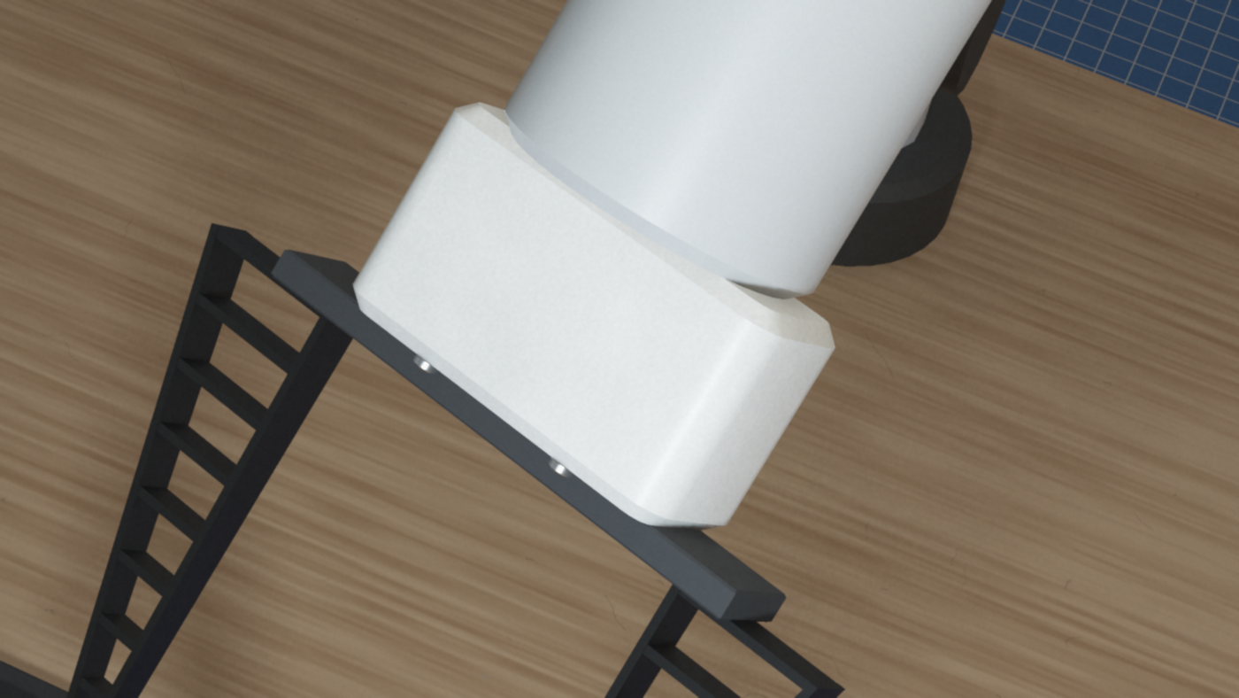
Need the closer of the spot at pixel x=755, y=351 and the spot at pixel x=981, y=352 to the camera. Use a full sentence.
Between the spot at pixel x=755, y=351 and the spot at pixel x=981, y=352, the one that comes first in depth is the spot at pixel x=755, y=351.
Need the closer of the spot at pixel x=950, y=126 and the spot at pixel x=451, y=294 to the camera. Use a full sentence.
Between the spot at pixel x=950, y=126 and the spot at pixel x=451, y=294, the one that comes first in depth is the spot at pixel x=451, y=294.
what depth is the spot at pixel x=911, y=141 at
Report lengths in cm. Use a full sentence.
The spot at pixel x=911, y=141 sits 103 centimetres from the camera.
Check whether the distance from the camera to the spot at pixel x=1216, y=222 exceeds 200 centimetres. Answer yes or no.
no
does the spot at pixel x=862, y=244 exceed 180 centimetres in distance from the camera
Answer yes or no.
no
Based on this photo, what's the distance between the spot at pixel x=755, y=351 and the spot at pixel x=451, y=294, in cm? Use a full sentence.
The distance from the spot at pixel x=755, y=351 to the spot at pixel x=451, y=294 is 6 centimetres.
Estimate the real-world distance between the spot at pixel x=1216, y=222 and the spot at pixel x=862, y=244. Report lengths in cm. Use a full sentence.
Measured in 3D, the distance from the spot at pixel x=1216, y=222 to the spot at pixel x=862, y=244 is 13 centimetres.
